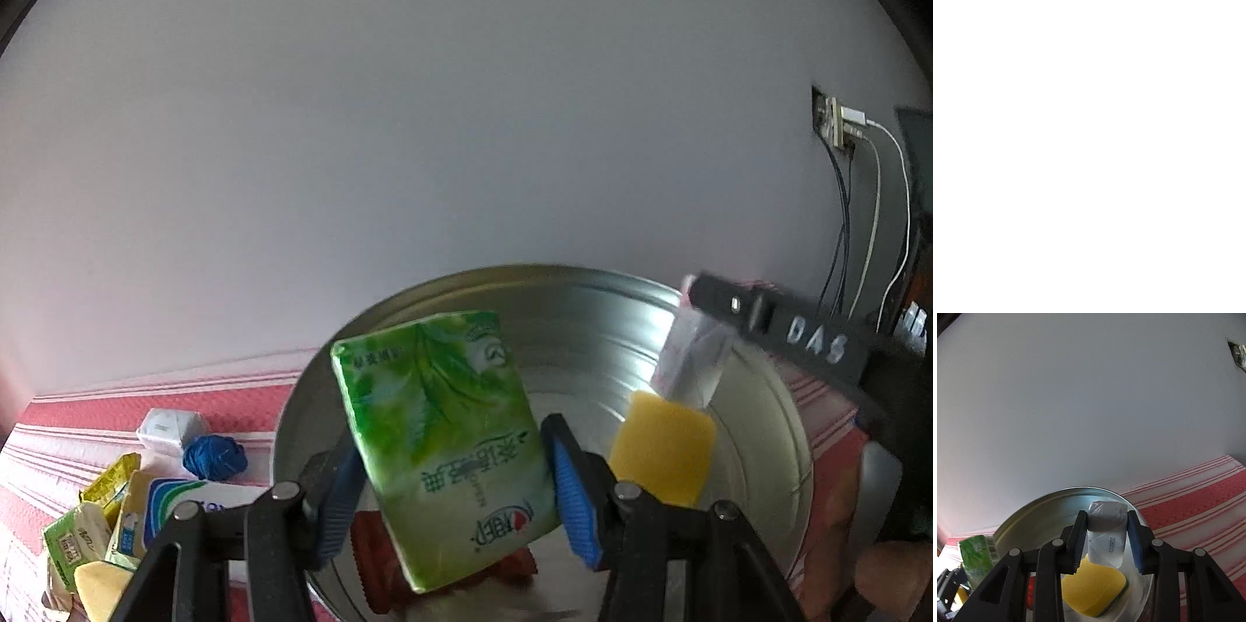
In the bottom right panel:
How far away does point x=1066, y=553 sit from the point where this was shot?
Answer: 2.8 inches
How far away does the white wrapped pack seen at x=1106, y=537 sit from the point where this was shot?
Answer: 4.2 inches
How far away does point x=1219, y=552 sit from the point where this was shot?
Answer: 4.8 inches
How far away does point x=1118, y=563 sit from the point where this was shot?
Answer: 4.3 inches
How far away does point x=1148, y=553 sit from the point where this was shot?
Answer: 2.6 inches
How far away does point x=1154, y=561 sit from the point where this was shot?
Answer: 2.4 inches
